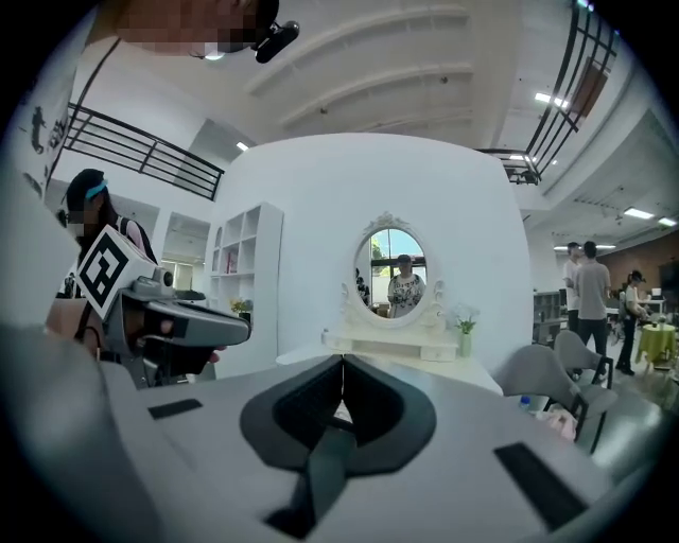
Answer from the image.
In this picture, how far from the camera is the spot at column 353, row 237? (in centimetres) approximately 111.1 centimetres
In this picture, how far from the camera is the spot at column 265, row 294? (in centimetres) approximately 131.5 centimetres
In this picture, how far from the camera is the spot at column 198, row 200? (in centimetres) approximately 211.3 centimetres
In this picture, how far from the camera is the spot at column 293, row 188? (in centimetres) approximately 148.7 centimetres
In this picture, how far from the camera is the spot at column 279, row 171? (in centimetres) approximately 166.2 centimetres
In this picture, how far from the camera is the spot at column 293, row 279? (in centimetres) approximately 133.4 centimetres
